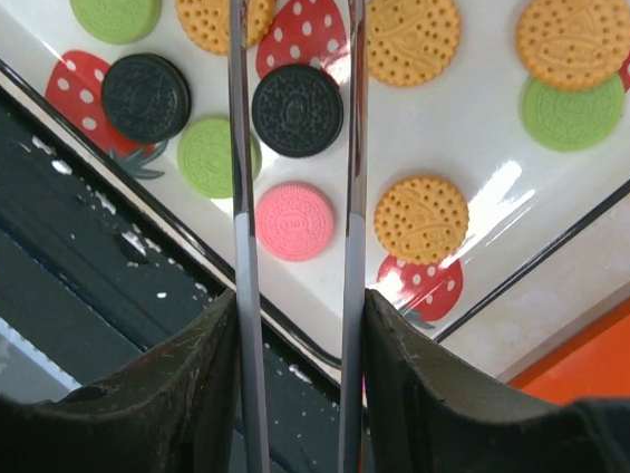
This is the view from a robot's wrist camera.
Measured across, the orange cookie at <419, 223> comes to 5 centimeters.
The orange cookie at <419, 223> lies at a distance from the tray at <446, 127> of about 5 centimeters.
